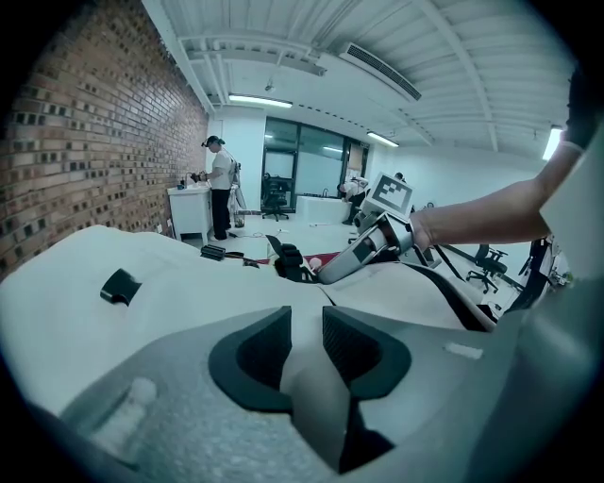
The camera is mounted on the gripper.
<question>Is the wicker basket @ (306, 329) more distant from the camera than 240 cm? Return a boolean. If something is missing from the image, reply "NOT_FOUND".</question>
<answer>NOT_FOUND</answer>
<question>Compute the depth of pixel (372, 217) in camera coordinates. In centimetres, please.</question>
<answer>Approximately 20 cm.</answer>
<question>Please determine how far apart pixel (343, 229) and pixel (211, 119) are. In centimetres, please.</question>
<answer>Approximately 405 cm.</answer>
